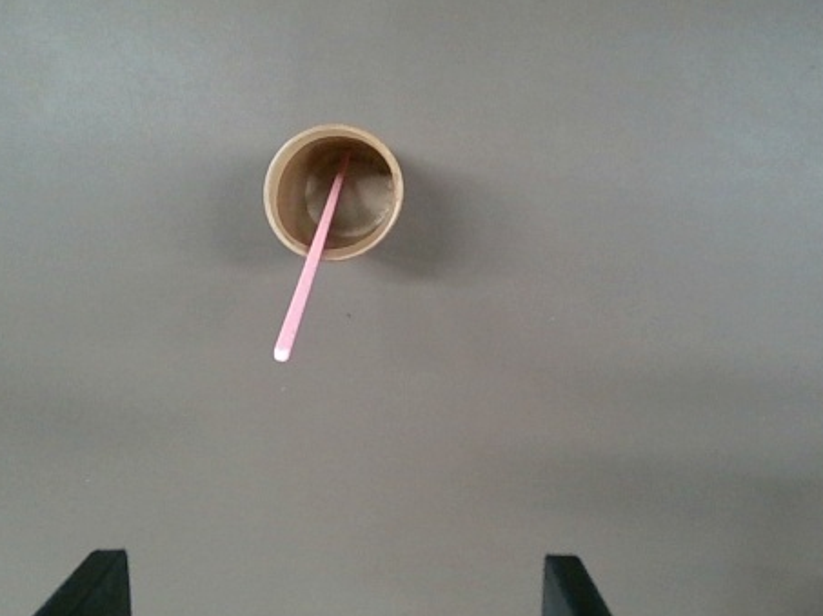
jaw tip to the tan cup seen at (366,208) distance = 40 centimetres
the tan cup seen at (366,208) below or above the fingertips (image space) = above
